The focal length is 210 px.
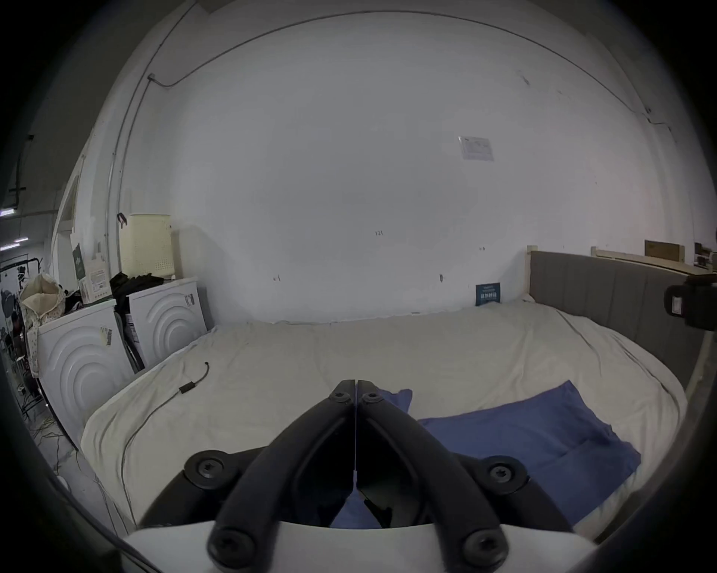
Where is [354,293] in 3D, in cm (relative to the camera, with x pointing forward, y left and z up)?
(122.3, 2.2, -3.3)

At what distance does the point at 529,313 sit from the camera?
82.4 cm

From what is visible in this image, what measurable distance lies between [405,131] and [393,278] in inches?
34.98

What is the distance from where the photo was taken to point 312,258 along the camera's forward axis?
3.966ft

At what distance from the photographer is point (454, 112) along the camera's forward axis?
95.1 cm

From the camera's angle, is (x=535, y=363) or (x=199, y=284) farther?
(x=199, y=284)

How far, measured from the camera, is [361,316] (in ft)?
4.08

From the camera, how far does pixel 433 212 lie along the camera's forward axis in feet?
3.62

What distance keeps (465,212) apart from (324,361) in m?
1.08

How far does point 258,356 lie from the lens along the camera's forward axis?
2.496 ft

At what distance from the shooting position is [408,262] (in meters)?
1.17

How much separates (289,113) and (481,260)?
1.53 metres

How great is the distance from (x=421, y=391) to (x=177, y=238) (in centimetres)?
191.8

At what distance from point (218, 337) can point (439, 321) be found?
1.14m

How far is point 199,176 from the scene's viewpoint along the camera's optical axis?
1160 mm

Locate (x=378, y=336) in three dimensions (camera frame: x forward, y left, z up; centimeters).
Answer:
(87.9, -8.1, -20.7)

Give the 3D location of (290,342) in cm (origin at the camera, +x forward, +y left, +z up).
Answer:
(88.9, 30.2, -24.1)

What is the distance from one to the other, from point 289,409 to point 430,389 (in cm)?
36.6

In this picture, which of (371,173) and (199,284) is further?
(199,284)

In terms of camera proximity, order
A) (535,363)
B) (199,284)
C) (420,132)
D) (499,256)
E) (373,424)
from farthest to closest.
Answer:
(199,284), (499,256), (420,132), (535,363), (373,424)

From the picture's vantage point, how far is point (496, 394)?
0.42 m

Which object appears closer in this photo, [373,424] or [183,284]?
[373,424]

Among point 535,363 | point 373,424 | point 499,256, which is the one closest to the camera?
point 373,424
